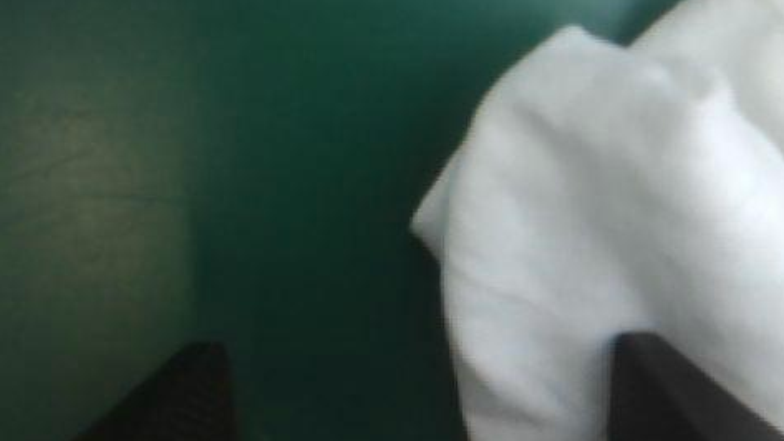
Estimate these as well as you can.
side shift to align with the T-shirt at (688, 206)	right 3 centimeters
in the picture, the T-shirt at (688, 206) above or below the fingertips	above
